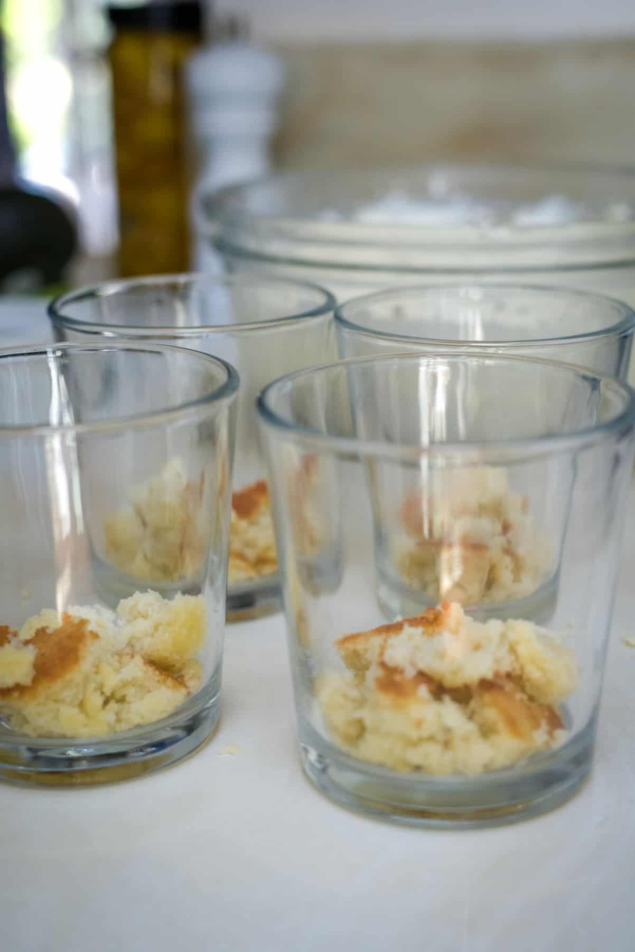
Seen from the camera, the thick glass base @ [453, 789] lies at a depth of 384 millimetres.
Tip to tip, the crumbled cake piece @ [448, 692] measures about 57 millimetres.
The length of the thick glass base @ [453, 789] is about 59 millimetres.
The glass tumbler rim @ [184, 282] is at a depth of 526 millimetres.
In the real world, the longest dimension of the glass tumbler rim @ [184, 282] is about 83 millimetres.
